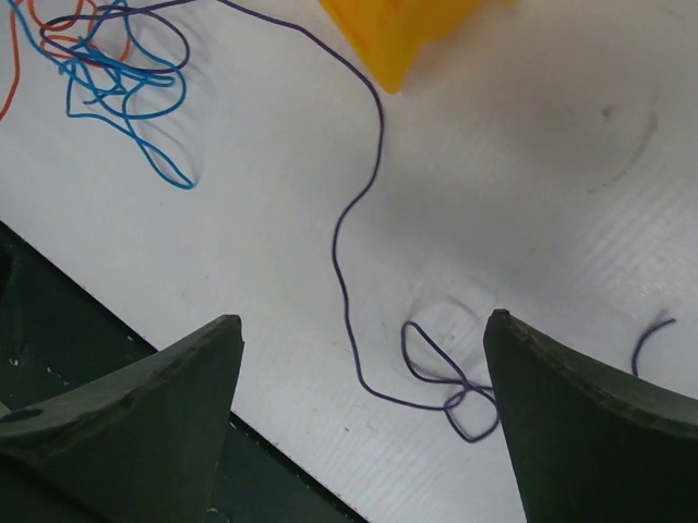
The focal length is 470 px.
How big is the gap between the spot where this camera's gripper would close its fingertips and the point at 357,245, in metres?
0.08

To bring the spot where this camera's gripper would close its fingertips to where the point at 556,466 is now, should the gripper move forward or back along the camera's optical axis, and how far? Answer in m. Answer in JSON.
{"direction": "back", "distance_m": 0.056}

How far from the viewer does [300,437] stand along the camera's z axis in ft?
0.86

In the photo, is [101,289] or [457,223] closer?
[457,223]

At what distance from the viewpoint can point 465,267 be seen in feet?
0.67

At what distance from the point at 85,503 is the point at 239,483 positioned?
244 millimetres

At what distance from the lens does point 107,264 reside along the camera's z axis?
0.923 feet

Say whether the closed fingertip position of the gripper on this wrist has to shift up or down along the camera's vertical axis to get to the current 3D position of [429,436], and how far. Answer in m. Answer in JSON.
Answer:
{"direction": "down", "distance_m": 0.070}

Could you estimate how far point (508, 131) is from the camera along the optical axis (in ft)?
0.61

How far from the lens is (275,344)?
0.25 metres

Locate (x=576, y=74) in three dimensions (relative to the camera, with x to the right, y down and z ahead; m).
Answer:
(0.085, -0.071, 0.172)

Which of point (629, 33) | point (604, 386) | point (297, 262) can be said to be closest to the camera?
point (604, 386)

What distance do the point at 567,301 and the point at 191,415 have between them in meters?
0.15

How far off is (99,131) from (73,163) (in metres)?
0.03

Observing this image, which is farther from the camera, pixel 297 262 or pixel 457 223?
pixel 297 262

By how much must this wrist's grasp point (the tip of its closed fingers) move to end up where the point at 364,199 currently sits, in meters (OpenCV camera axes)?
(0.005, -0.046, 0.065)

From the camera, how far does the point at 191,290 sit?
0.26m

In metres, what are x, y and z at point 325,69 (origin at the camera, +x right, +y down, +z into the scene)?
(-0.011, -0.085, 0.206)

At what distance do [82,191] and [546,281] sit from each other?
25.6 centimetres

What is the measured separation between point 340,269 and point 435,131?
0.08 metres

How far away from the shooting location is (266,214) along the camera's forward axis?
0.23 metres

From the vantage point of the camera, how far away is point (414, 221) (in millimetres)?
208

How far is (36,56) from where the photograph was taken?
0.26m

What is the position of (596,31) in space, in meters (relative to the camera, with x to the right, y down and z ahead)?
(0.090, -0.084, 0.167)

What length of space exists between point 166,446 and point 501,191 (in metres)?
0.15

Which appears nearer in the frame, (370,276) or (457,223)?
(457,223)

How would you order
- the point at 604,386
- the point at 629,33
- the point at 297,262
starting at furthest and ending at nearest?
1. the point at 297,262
2. the point at 629,33
3. the point at 604,386
